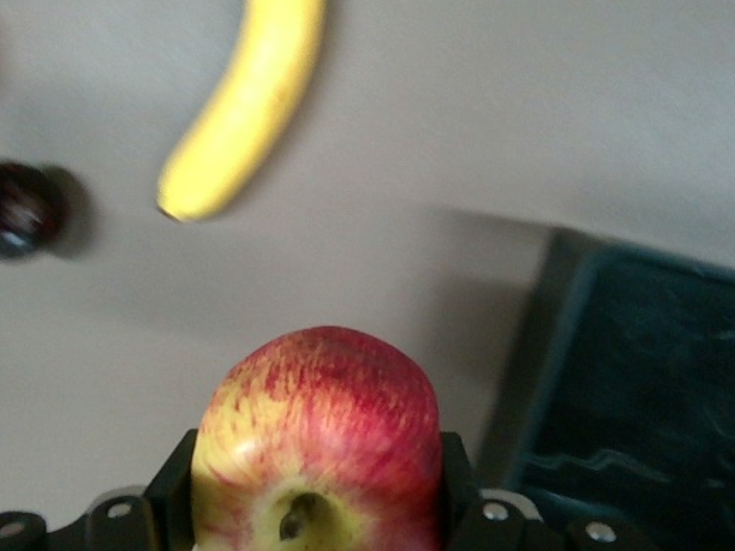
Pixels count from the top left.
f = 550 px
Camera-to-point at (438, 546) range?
Approx. 5.1 inches
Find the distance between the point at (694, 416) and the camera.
Approx. 13.4 inches
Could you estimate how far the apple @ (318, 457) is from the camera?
Approx. 4.8 inches
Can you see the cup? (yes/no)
No
